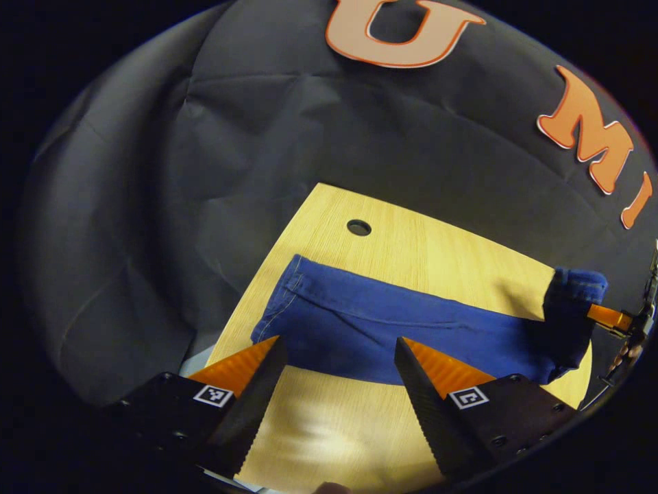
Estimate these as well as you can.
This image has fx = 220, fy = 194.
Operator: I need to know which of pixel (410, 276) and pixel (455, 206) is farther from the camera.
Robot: pixel (455, 206)
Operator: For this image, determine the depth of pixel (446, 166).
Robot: 40.0 cm
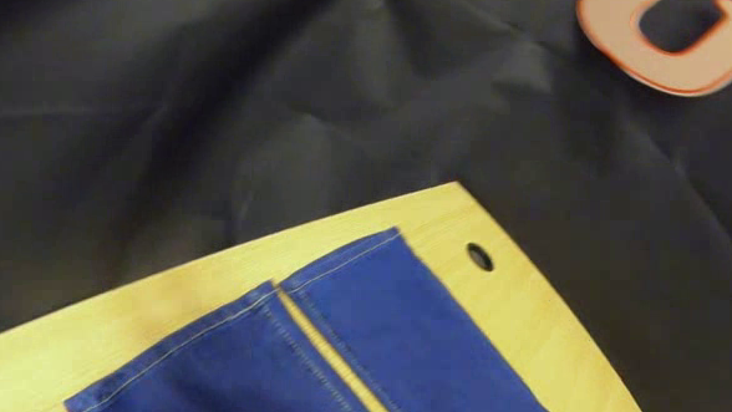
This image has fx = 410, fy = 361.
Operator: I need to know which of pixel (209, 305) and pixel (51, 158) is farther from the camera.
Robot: pixel (51, 158)
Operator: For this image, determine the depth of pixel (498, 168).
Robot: 74.5 cm
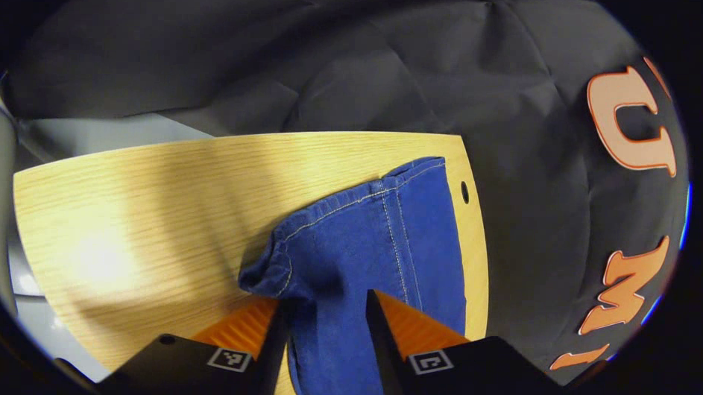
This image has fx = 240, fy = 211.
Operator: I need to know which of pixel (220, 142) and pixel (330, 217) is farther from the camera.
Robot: pixel (330, 217)
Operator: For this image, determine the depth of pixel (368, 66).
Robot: 61.0 cm
